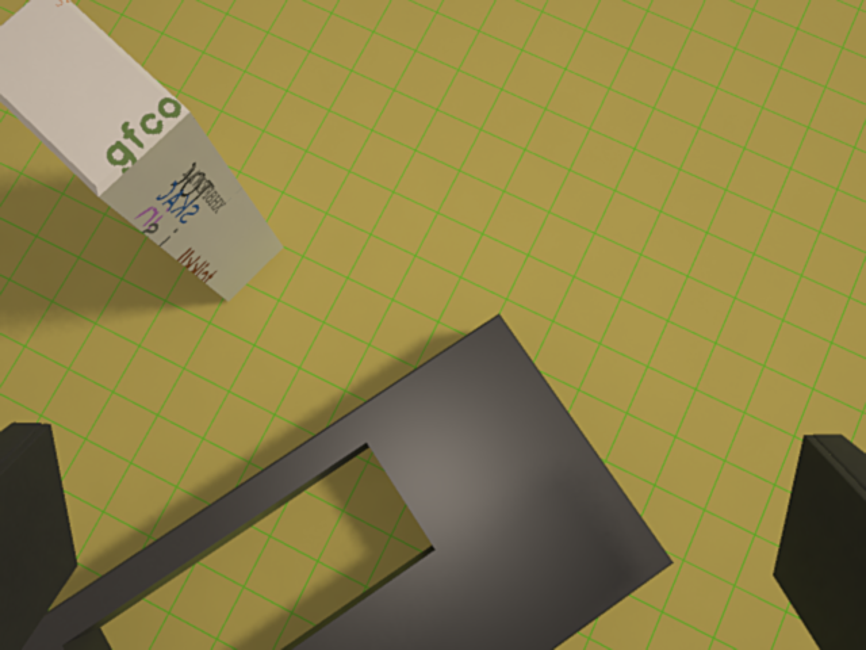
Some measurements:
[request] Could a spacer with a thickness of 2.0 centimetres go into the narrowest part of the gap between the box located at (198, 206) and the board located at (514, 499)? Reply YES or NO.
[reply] YES
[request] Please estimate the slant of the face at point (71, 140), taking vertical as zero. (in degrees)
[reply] 90 deg
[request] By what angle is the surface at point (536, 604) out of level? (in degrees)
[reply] 0 deg
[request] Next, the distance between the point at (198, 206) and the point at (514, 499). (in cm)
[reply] 7.4 centimetres
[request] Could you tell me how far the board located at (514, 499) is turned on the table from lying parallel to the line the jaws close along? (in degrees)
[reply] 34 deg
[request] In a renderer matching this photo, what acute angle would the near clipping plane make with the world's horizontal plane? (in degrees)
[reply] 11 deg
